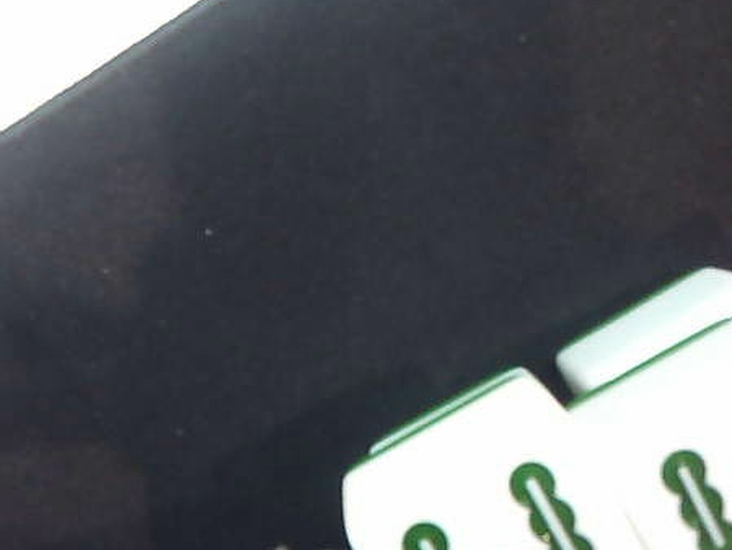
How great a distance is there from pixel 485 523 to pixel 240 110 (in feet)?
0.252

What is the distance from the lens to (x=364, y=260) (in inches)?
5.13

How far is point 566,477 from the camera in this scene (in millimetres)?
93

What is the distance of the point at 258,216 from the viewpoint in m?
0.128

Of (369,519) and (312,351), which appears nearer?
(369,519)

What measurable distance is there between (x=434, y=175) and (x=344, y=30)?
0.028 meters

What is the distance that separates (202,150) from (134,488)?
6.1 cm

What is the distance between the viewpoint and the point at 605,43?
0.128m

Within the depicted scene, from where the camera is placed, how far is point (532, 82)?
12.8cm

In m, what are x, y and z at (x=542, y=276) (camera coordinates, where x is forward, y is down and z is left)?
(0.133, 0.000, -0.032)

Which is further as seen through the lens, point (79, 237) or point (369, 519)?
point (79, 237)

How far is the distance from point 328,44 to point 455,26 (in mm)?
22

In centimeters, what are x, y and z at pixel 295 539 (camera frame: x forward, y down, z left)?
(13.6, 4.9, 1.3)

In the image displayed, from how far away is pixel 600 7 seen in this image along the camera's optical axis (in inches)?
4.99

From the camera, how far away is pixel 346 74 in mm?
126

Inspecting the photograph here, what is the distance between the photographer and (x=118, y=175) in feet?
0.414

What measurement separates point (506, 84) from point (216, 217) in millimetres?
55

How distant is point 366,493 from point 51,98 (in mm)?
83

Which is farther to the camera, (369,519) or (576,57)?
(576,57)

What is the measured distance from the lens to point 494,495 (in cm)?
9.3

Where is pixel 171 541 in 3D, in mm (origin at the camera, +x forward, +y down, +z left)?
(135, 49, 35)
